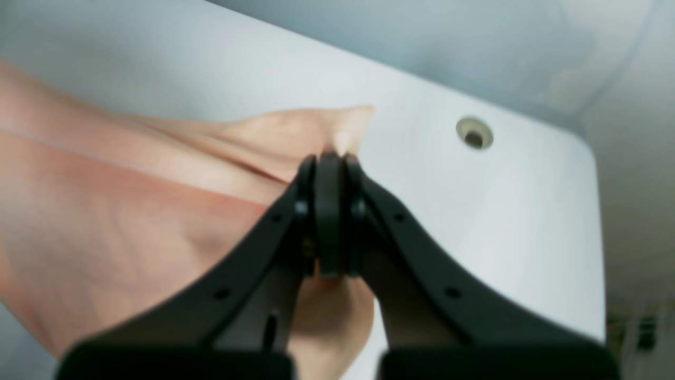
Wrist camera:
How much distance separates the camera from the spot at (249,254), in centimetres?
Answer:
7.0 centimeters
Quick sanity check: the spot at (267,255) more than 20 centimeters out from the camera? Return a boolean.
Answer:
false
i need the depth for the spot at (172,331)
Measure in centimetres.
Answer:
4.9 centimeters
I'm wondering how far the spot at (249,254) is from the spot at (267,255). Measure in centimetres.
Answer:
0.4 centimeters
